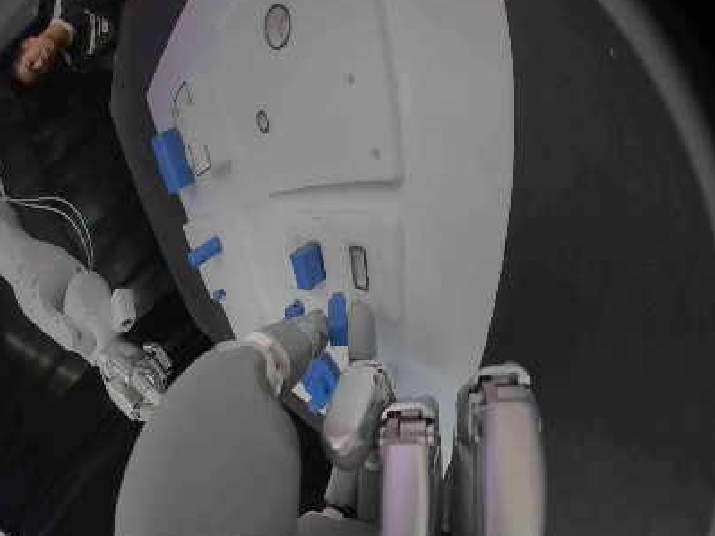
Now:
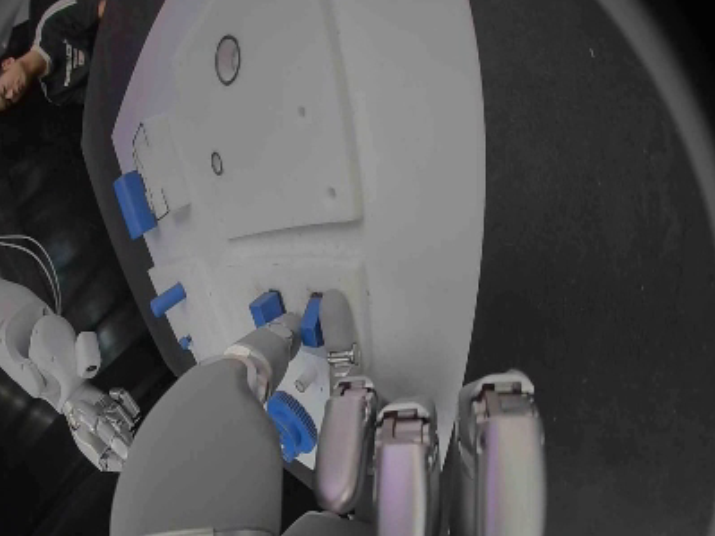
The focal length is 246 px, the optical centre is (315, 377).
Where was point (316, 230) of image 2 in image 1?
[357, 188]
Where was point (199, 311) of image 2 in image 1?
[235, 264]
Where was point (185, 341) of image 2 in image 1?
[218, 294]
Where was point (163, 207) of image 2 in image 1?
[206, 162]
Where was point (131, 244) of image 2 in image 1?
[166, 200]
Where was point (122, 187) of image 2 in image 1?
[160, 144]
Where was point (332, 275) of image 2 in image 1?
[371, 230]
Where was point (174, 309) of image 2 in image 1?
[209, 262]
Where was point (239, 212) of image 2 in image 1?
[283, 168]
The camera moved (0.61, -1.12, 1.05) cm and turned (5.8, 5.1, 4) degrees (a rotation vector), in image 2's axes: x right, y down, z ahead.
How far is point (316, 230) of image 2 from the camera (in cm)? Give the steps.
Same point in image 1: (357, 188)
Lens distortion: too large to triangulate
Estimated depth ≈ 11.6 cm
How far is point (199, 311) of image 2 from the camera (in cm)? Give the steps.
Same point in image 1: (235, 264)
Lens distortion: too large to triangulate
Estimated depth ≈ 23.8 cm
